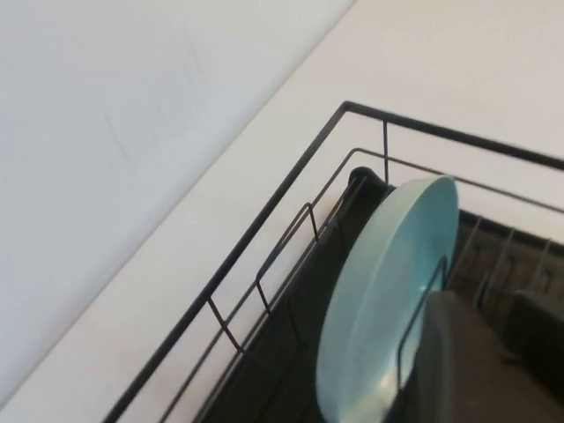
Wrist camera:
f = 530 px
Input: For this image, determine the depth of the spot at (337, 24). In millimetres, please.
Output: 734
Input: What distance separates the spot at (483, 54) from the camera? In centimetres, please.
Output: 62.4
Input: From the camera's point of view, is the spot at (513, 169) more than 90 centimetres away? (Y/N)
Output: N
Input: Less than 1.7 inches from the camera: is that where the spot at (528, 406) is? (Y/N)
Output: N
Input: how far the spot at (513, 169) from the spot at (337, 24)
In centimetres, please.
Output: 34.0
